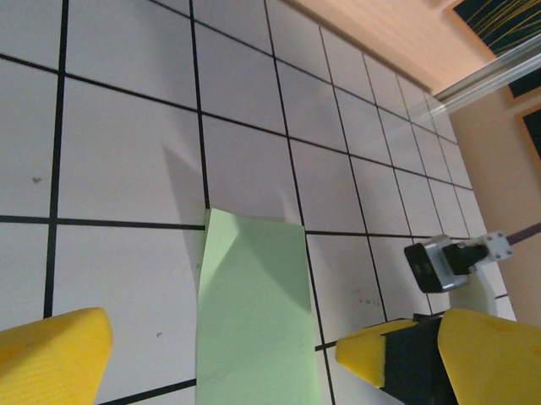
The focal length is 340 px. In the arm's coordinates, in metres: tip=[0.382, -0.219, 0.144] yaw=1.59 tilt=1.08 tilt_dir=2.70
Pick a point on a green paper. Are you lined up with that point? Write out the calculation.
Green paper: at (256, 354)
Going straight down, the gripper lands at: (119, 344)
Gap right in the picture ≈ 0.096 m
Gap up in the picture ≈ -0.003 m
Picture right, in the arm's axes = (cos(yaw), sin(yaw)) = (cos(1.59), sin(1.59)) = (-0.019, 1.000)
Picture up, in the arm's axes = (-sin(yaw), cos(yaw)) = (-1.000, -0.019)
Move = gap right × picture right + gap up × picture up = 0.096 × (-0.019, 1.000) + (-0.003) × (-1.000, -0.019) = (0.001, 0.096) m
New position = tip + move = (0.382, -0.219) + (0.001, 0.096) = (0.383, -0.123) m
Distance to move = √(0.001² + 0.096²) = 0.096 m
Lined up (within 0.02 m)? 0.096 ≥ 0.02, so no
